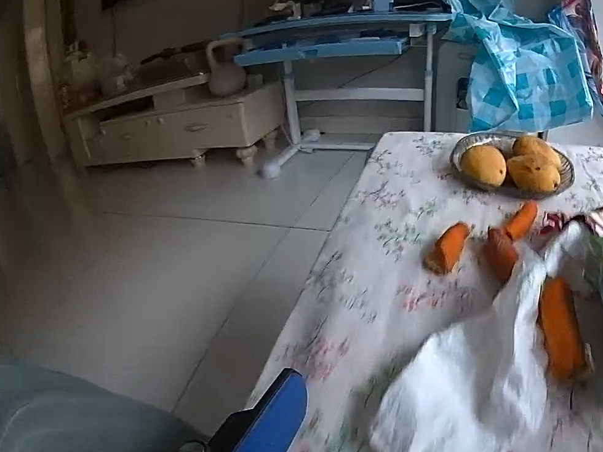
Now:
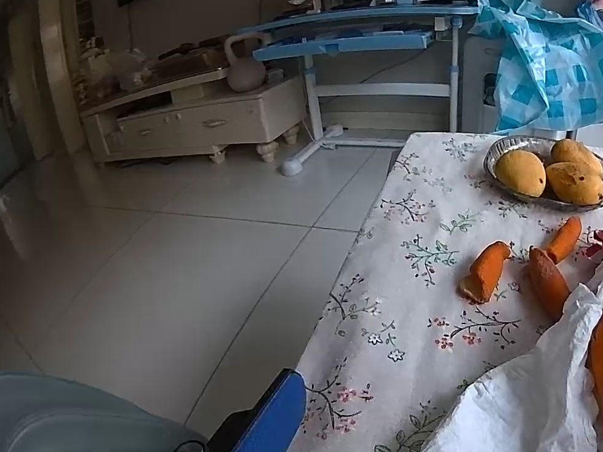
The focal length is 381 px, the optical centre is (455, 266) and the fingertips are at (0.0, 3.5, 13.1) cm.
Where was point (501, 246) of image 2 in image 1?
[463, 227]
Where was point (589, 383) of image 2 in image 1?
[538, 336]
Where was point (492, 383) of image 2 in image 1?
[451, 335]
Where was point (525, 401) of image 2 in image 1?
[480, 349]
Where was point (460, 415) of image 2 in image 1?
[422, 359]
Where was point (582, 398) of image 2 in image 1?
[532, 348]
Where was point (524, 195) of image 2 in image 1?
[486, 184]
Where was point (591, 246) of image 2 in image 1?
[545, 227]
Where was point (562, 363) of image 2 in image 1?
[511, 317]
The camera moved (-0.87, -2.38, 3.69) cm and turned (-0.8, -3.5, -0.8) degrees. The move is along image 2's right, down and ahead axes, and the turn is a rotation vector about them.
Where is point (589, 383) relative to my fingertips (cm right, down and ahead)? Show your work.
In image 1: (538, 336)
Lens distortion: too large to triangulate
Depth by eye: about 20.3 cm
Right of the camera: about 7.8 cm
Down from the camera: about 6.8 cm
Offset = (right, down, depth) - fingertips = (7.8, 6.8, 20.3) - (0.0, 3.5, 13.1) = (7.8, 3.3, 7.2) cm
Between the fingers? no
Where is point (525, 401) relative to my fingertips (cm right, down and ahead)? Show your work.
In image 1: (480, 349)
Lens distortion: too large to triangulate
Depth by eye: about 19.1 cm
Right of the camera: about 3.8 cm
Down from the camera: about 7.2 cm
Offset = (right, down, depth) - fingertips = (3.8, 7.2, 19.1) - (0.0, 3.5, 13.1) = (3.8, 3.7, 6.0) cm
Between the fingers? no
